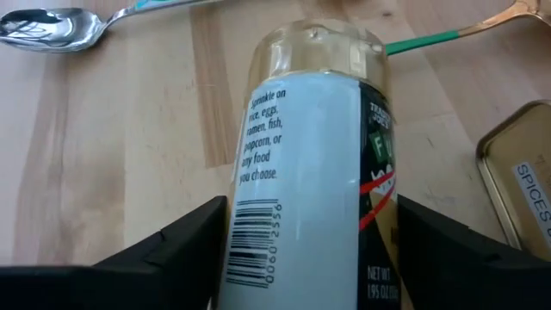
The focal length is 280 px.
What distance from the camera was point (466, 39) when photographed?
0.167 metres

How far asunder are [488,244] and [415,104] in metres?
0.105

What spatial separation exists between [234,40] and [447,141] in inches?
5.60

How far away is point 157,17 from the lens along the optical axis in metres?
0.202

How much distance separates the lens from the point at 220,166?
15.0 cm

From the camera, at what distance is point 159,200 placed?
146 mm

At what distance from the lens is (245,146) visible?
0.303 feet

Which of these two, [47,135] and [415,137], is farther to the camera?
[47,135]

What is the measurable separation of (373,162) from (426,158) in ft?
0.247

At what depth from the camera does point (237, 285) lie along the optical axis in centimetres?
7.6

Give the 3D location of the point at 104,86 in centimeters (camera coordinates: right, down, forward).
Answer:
(-11.4, -4.7, 18.1)

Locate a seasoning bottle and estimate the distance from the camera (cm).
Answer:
(313, 171), 7.8 cm

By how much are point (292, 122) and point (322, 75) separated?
0.72 inches

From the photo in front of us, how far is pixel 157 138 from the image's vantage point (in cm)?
16.1

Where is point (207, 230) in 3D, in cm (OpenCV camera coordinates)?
(-2.1, 2.2, 8.3)

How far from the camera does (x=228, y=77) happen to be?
174 millimetres

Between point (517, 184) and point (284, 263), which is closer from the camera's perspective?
point (284, 263)

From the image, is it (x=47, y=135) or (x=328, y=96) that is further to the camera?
(x=47, y=135)
